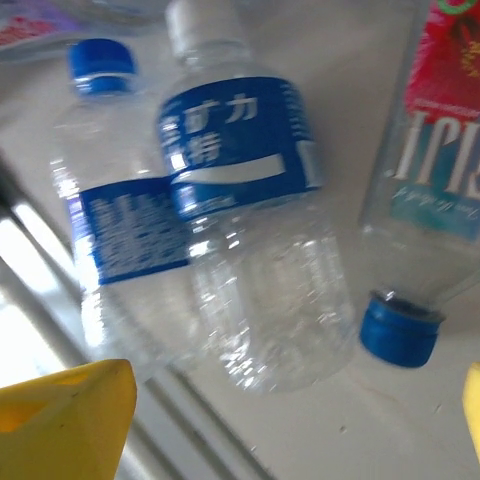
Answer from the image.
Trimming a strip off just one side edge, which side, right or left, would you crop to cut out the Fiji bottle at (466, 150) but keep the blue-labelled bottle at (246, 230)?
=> right
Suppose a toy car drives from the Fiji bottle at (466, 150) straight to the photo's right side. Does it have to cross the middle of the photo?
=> no
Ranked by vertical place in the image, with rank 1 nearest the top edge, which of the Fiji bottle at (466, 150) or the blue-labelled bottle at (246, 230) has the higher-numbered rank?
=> the blue-labelled bottle
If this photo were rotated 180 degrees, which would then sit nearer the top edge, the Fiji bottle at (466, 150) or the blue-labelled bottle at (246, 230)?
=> the blue-labelled bottle
